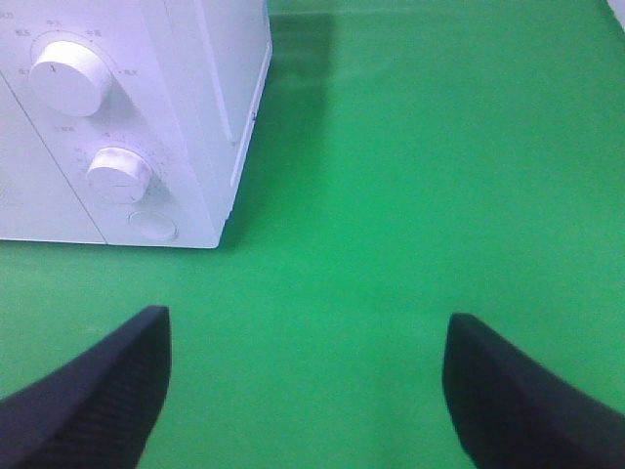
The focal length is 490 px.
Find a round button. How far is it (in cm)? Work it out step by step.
Pixel: (68, 77)
Opposite edges: (53, 108), (89, 48)
Span in pixels = √((89 - 53)² + (108 - 48)²) = 70 px
Physical span ≈ 3.9 cm
Distance = focal length · physical span / span in pixels = 490 · 3.9 / 70 = 27.3 cm
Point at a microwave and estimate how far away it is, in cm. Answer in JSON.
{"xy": [131, 97], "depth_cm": 28.1}
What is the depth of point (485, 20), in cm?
60.5
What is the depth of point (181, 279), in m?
0.390
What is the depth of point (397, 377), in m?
0.331
